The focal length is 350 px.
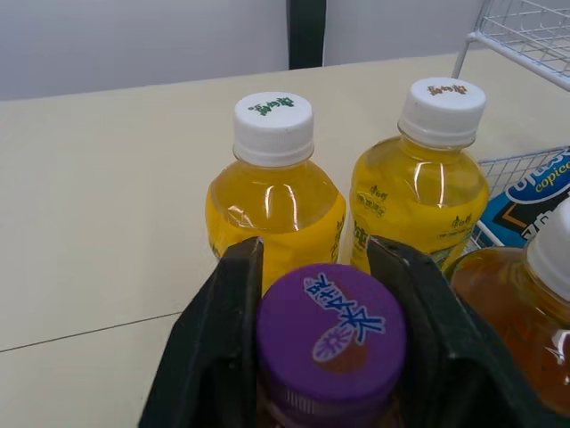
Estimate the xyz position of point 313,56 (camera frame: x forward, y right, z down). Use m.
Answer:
(0.687, 0.054, -0.310)

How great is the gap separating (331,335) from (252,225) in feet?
0.242

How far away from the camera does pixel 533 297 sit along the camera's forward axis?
96 mm

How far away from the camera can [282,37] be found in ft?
2.159

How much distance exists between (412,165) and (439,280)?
85mm

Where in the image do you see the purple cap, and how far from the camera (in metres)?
(330, 331), 0.067 metres

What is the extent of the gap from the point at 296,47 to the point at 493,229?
551 millimetres

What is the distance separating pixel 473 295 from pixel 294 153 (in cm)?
7.5

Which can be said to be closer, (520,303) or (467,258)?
(520,303)

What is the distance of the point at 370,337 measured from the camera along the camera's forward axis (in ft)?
0.216

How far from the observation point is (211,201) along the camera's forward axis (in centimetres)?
14.6

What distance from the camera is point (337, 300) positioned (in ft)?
0.240

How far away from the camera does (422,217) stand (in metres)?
0.146

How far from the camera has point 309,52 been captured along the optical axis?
67.8 centimetres

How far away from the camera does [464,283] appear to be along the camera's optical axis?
11.6cm

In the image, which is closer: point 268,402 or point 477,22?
point 268,402

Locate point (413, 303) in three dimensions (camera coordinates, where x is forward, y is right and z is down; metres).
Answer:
(0.068, 0.025, 0.017)

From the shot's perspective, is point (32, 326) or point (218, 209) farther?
point (32, 326)
